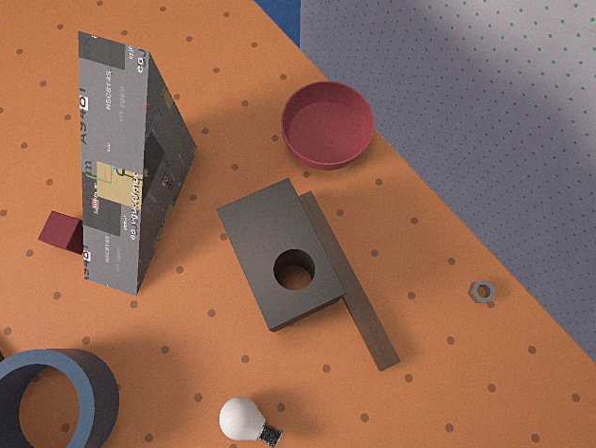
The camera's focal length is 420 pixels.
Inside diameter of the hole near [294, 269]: 1.3 inches
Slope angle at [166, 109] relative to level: 90°
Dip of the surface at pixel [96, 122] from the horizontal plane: 44°
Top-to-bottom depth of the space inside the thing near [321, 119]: 1.0 inches
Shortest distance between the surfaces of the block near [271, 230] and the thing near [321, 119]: 1.5 inches
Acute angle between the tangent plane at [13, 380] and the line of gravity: 0°
